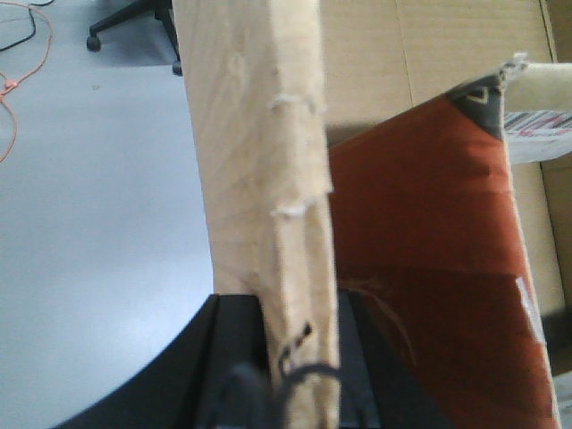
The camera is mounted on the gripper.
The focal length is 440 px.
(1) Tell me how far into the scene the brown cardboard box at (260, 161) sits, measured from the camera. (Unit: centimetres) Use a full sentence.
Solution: Measured from the camera, the brown cardboard box at (260, 161) is 10.1 centimetres away.
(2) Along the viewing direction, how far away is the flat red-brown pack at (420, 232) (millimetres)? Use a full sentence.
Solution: From where the picture was taken, the flat red-brown pack at (420, 232) is about 174 millimetres away.
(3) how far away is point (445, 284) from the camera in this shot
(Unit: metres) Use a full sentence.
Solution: The camera is separated from point (445, 284) by 0.170 metres.
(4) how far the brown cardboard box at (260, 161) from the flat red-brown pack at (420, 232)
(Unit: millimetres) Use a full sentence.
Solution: The straight-line distance between the brown cardboard box at (260, 161) and the flat red-brown pack at (420, 232) is 97 millimetres.
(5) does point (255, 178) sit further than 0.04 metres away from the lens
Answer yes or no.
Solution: yes
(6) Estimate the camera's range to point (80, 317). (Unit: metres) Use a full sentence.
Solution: From the viewpoint of this photo, point (80, 317) is 1.207 metres away.
